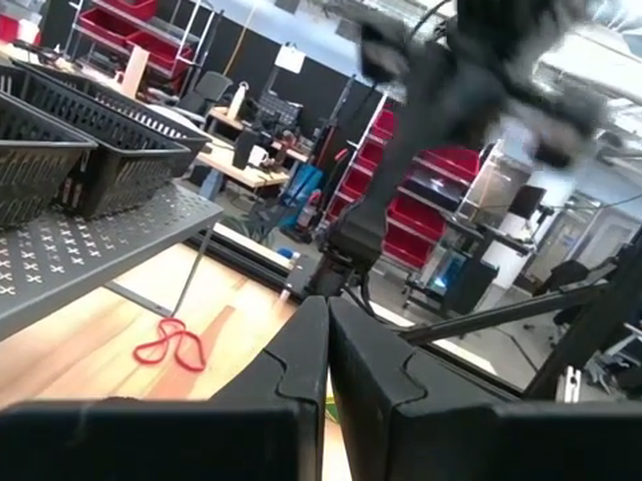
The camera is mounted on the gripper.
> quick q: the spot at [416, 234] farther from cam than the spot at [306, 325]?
yep
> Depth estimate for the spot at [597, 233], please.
It's about 4.20 m away.
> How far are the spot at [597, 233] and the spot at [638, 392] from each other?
Close to 1.40 m.
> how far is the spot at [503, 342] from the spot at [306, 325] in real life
I'd say 4.12 m.
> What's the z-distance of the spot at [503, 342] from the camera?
The camera is 3.81 m from the spot at [503, 342].
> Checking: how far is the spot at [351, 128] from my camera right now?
Estimated at 3.69 m.
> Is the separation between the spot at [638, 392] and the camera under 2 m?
nope
